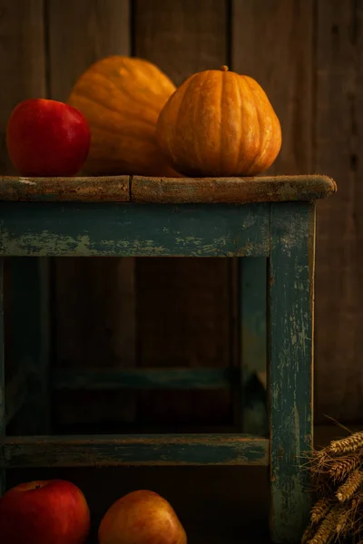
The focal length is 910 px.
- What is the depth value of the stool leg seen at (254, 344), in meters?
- 1.063 meters
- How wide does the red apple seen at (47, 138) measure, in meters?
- 0.080 meters
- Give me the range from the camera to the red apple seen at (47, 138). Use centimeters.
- 85.5 centimeters
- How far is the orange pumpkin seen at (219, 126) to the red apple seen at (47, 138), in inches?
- 6.3 inches
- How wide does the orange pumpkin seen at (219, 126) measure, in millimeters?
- 116 millimeters
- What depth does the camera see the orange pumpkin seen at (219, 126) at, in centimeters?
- 85.0 centimeters
